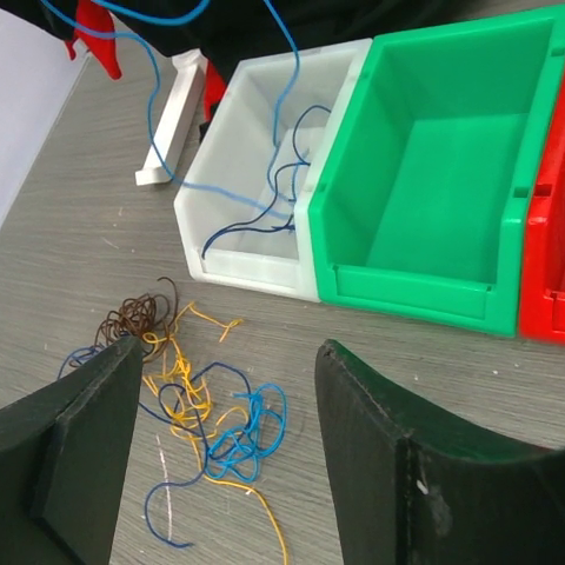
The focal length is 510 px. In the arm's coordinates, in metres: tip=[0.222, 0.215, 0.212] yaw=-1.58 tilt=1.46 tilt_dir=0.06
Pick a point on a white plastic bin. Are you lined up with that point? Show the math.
White plastic bin: pixel (257, 261)
Spot straight below the gripper: (419, 475)
Error right in the image ≈ -0.073 m
Error up in the image ≈ 0.149 m
Image right, in the arm's axes = (cos(yaw), sin(yaw)) = (cos(-1.58), sin(-1.58)) = (-0.009, -1.000)
Image up, in the arm's axes = (-sin(yaw), cos(yaw)) = (1.000, -0.009)
Move = error right × image right + error up × image up = -0.073 × (-0.009, -1.000) + 0.149 × (1.000, -0.009) = (0.150, 0.072) m
New position = tip + move = (0.222, 0.215) + (0.150, 0.072) = (0.372, 0.287) m
Distance to move = √(0.150² + 0.072²) = 0.166 m
Lined up (within 0.02 m)? 0.166 ≥ 0.02, so no
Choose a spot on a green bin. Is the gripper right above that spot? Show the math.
Green bin: pixel (419, 205)
Spot straight below the gripper: (419, 475)
Error right in the image ≈ 0.038 m
Error up in the image ≈ 0.178 m
Image right, in the arm's axes = (cos(yaw), sin(yaw)) = (cos(-1.58), sin(-1.58)) = (-0.009, -1.000)
Image up, in the arm's axes = (-sin(yaw), cos(yaw)) = (1.000, -0.009)
Move = error right × image right + error up × image up = 0.038 × (-0.009, -1.000) + 0.178 × (1.000, -0.009) = (0.178, -0.040) m
New position = tip + move = (0.222, 0.215) + (0.178, -0.040) = (0.400, 0.175) m
Distance to move = √(0.178² + (-0.040)²) = 0.182 m
Lined up (within 0.02 m)? 0.182 ≥ 0.02, so no
